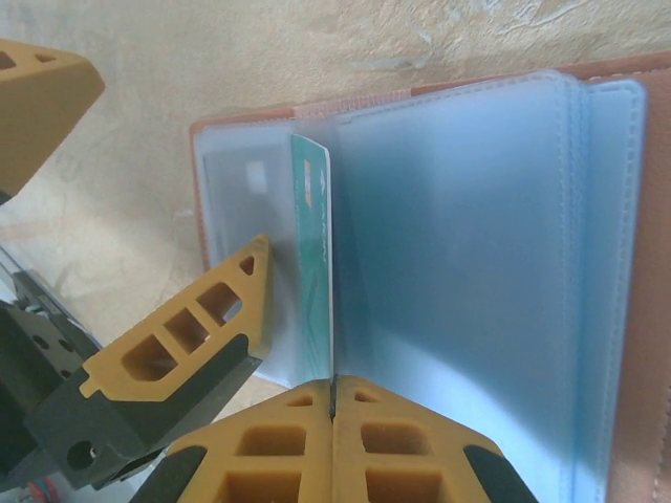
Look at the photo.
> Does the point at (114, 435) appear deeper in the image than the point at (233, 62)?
no
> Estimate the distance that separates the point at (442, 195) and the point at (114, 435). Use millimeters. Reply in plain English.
Looks like 93mm.
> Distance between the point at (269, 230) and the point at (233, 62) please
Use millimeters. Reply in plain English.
60mm
